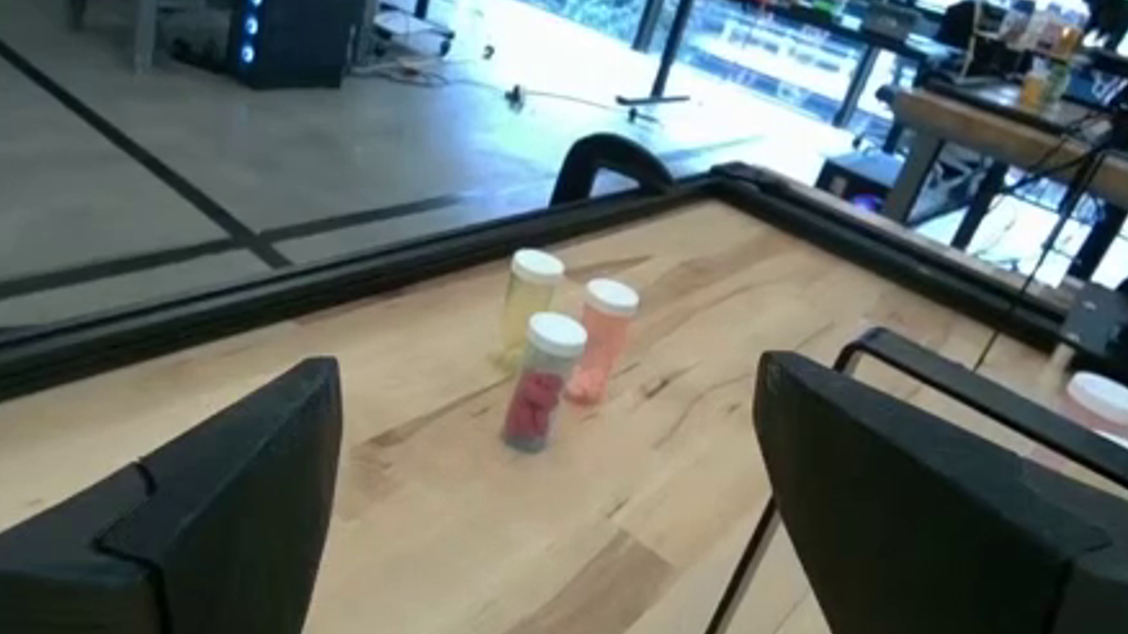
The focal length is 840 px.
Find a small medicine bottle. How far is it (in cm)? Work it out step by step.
Pixel: (557, 338)
Opposite edges: (527, 449), (560, 316)
Apparent span = sqrt((560 - 527)^2 + (449 - 316)^2) = 137 px
Real span ≈ 6.5 cm
Depth = focal length * real span / apparent span = 840 * 6.5 / 137 = 39.9 cm
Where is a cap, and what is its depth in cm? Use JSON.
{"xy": [609, 295], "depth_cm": 42.6}
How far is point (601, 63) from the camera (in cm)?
430.0
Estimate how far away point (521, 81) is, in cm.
389.4
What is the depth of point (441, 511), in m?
0.338
